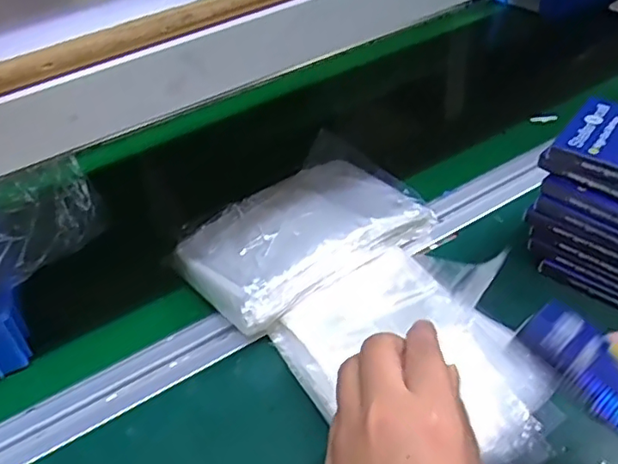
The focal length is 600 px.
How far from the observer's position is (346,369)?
28.9cm

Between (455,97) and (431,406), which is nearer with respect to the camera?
(431,406)

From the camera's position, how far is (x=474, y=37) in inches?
36.91

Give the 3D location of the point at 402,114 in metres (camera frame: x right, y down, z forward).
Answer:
(0.176, -0.221, 1.125)

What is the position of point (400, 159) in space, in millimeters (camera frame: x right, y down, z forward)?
(193, -152, 1258)

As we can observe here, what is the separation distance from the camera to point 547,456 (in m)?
0.345

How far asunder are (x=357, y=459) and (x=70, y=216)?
0.897ft

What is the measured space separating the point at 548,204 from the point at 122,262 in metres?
0.578

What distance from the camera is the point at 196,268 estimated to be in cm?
46.1

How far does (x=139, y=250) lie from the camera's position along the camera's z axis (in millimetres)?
826

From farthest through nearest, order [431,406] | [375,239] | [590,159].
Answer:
[375,239] > [590,159] > [431,406]

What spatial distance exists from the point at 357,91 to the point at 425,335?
820 mm

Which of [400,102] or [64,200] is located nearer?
[64,200]

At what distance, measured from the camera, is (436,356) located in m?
0.278

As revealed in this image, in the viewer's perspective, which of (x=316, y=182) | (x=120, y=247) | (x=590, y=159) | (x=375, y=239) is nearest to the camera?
(x=590, y=159)

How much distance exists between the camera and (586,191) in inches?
16.27

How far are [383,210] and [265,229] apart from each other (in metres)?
0.098

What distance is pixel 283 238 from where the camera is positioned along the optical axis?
455 millimetres

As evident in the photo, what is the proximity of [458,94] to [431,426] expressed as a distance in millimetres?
908

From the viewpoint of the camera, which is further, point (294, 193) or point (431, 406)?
point (294, 193)

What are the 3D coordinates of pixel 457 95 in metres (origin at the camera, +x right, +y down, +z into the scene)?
(0.264, -0.242, 1.062)

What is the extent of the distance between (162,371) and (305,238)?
14.5 centimetres

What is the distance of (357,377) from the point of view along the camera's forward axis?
0.906 ft
